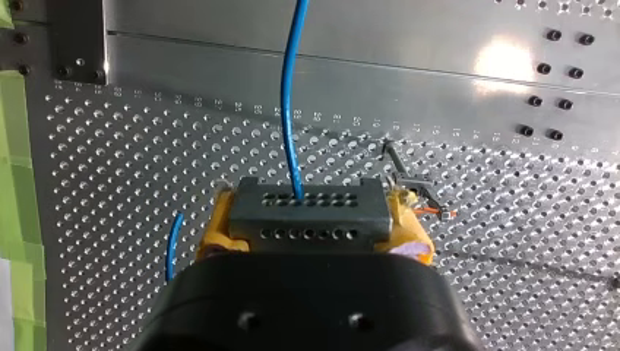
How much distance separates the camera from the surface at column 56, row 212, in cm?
51.7
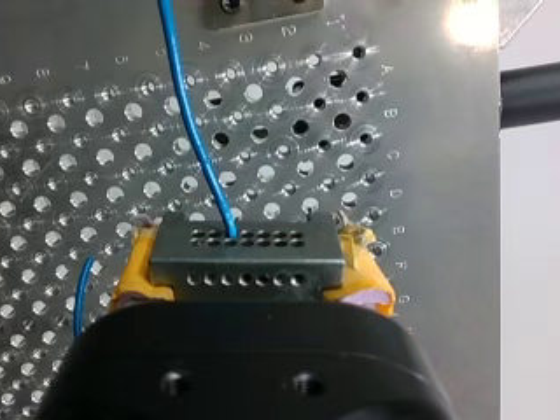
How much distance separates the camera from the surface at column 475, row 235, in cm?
29.8
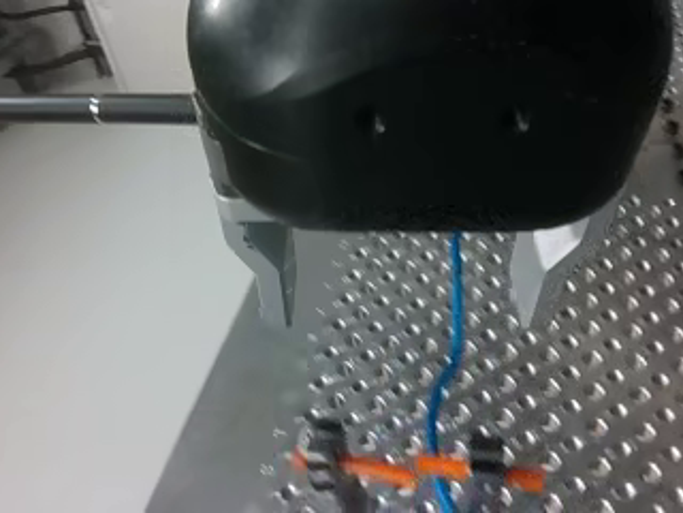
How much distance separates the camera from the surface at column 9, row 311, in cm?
147.3
